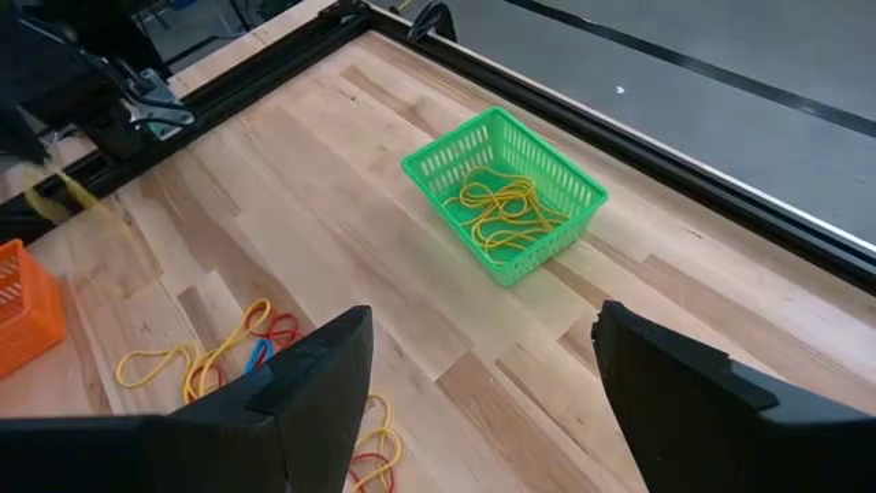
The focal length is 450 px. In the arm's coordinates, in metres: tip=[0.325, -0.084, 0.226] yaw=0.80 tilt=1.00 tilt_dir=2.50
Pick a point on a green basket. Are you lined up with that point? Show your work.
Green basket: at (494, 143)
Spot straight below the gripper: (532, 477)
Error right in the picture ~ -0.003 m
Error up in the picture ~ 0.296 m
Picture right, in the arm's axes = (cos(yaw), sin(yaw)) = (cos(0.80), sin(0.80)) = (0.697, 0.717)
Picture up, in the arm's axes = (-sin(yaw), cos(yaw)) = (-0.717, 0.697)
Move = error right * picture right + error up * picture up = -0.003 * (0.697, 0.717) + 0.296 * (-0.717, 0.697) = (-0.214, 0.204) m
Target = tip + move = (0.325, -0.084) + (-0.214, 0.204) = (0.111, 0.120) m
Length of the move = sqrt((-0.214)**2 + 0.204**2) = 0.296 m
Lined up (within 0.02 m)? 0.296 >= 0.02, so no
